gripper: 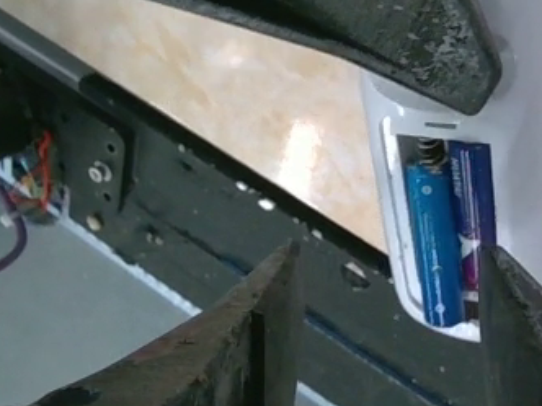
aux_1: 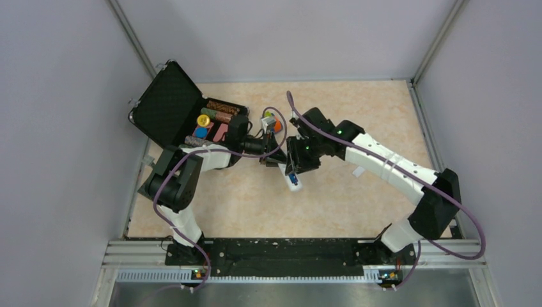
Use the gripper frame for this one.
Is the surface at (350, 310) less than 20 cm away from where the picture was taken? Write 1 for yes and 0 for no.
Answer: 0
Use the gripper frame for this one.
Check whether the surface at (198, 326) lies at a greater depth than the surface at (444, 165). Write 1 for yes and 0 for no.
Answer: 0
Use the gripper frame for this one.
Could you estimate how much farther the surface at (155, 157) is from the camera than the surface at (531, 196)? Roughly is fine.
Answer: 30 cm
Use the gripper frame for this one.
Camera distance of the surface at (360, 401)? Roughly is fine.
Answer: 44 cm
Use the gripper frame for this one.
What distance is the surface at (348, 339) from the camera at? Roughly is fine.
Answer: 42 cm
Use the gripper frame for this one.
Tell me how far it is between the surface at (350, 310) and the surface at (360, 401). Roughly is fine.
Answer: 7 cm
